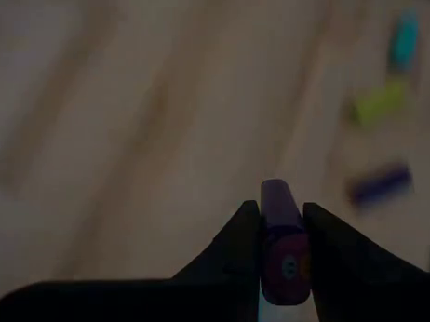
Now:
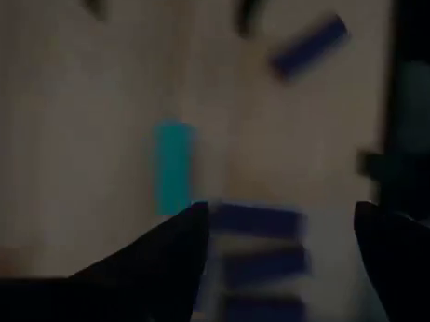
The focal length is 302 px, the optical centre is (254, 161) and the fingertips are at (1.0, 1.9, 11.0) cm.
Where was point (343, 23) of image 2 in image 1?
[410, 174]
